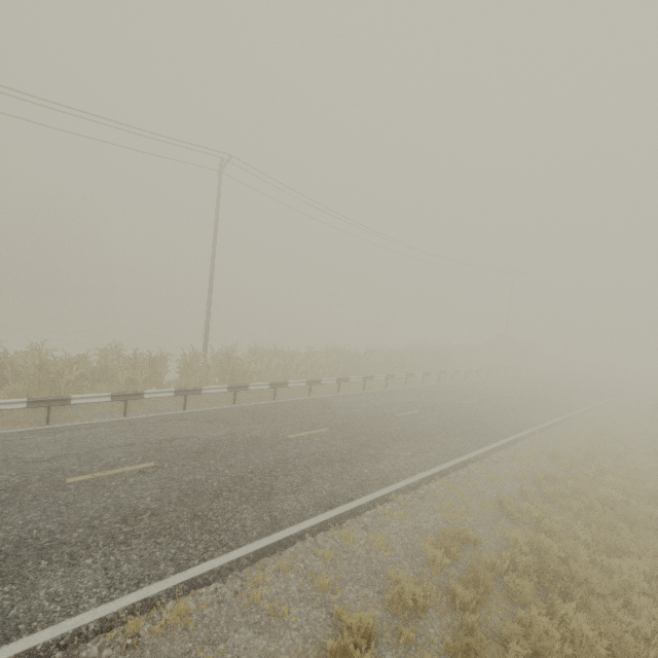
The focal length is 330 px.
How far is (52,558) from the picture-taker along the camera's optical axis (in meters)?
5.40

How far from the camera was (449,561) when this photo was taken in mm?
6863

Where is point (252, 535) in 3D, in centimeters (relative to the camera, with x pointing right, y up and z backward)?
(-154, -414, -660)

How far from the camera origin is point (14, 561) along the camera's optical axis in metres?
5.24

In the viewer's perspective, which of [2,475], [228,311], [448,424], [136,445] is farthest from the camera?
[228,311]

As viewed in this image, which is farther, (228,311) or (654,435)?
(228,311)

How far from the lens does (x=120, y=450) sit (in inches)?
348

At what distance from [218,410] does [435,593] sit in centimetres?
941

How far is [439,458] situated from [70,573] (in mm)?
10016

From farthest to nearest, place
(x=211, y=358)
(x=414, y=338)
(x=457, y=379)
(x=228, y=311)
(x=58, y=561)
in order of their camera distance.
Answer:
(x=228, y=311) > (x=414, y=338) > (x=457, y=379) > (x=211, y=358) > (x=58, y=561)

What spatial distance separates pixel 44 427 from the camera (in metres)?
9.77

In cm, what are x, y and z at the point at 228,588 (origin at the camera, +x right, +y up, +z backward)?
(-169, -437, -554)

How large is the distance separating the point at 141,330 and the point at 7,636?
33349 millimetres

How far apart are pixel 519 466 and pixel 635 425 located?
14591 millimetres

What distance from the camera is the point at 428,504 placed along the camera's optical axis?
28.9 feet

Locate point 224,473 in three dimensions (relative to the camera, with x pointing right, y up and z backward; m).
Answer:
(-2.68, -3.71, -8.45)

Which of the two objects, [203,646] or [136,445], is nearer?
[203,646]

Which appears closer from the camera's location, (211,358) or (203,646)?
(203,646)

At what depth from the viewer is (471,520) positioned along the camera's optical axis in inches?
327

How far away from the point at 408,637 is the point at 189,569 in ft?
12.2
